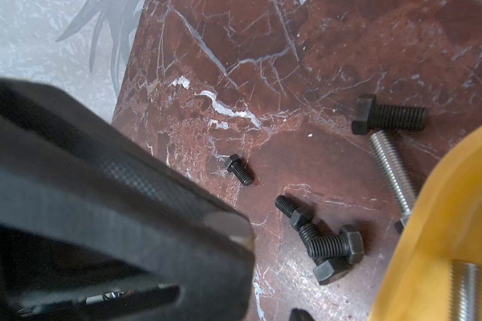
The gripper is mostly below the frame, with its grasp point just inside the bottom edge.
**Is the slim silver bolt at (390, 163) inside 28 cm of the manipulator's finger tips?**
yep

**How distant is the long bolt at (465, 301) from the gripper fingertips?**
about 13 cm

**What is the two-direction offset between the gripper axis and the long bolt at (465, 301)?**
right by 12 cm and down by 2 cm

